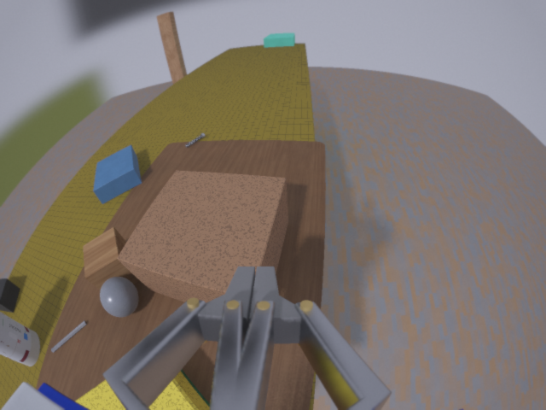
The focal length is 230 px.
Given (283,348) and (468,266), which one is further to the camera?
(468,266)

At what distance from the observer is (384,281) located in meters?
1.00

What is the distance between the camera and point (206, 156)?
13.99 inches

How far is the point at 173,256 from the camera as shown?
156mm

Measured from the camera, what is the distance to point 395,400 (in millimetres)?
607

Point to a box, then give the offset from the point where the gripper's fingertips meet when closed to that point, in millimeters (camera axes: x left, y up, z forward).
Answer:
(207, 232), offset (41, 16, 58)

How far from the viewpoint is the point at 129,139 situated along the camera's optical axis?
452 mm

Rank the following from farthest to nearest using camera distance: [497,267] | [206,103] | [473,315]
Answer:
[497,267] → [473,315] → [206,103]

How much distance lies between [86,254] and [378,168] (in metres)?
1.73

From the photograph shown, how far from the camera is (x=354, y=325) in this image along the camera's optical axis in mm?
875

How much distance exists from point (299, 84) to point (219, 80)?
0.28m

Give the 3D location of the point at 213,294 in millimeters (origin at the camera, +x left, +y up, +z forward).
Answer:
(40, -60, 145)

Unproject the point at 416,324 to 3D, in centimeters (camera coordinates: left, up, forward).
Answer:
(-65.6, -54.3, 82.0)

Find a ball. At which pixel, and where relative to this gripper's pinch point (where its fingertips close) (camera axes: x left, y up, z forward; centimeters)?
(119,296), offset (12.7, -4.4, 5.0)

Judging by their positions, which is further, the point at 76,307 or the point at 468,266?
the point at 468,266

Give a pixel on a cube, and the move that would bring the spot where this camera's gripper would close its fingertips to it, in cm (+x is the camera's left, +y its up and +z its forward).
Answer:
(105, 259), offset (15.1, -1.5, 6.5)

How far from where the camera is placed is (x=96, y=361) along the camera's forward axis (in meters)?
0.14

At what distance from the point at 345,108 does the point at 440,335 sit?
90.84 inches

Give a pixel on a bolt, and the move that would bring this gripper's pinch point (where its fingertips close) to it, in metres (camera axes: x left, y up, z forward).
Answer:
[196,140], offset (0.128, 0.151, 0.277)

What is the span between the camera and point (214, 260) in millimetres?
152

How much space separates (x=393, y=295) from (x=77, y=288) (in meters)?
1.14
